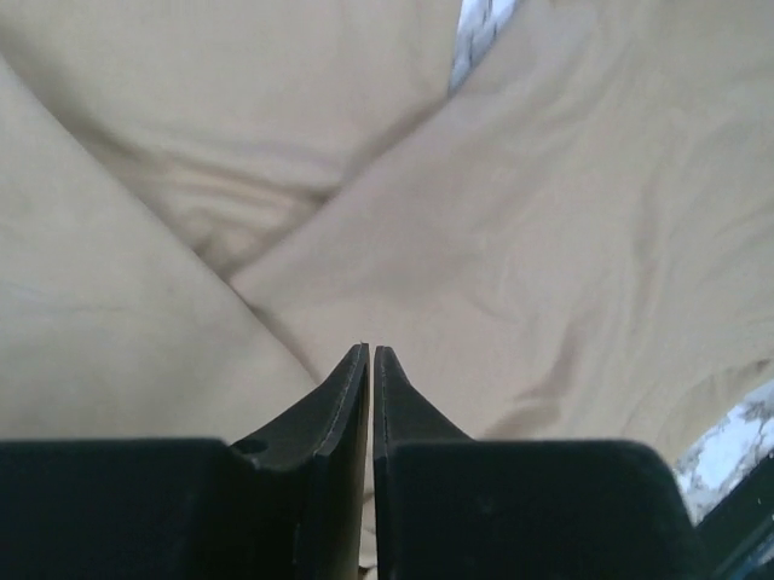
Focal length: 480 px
Input: Please say if the cloth seen at 552,236 is on the left or right of the tool.
Output: right
Input: How far must I push the gripper forward so the fingertips line up with the cloth seen at 552,236?
Output: 116 millimetres
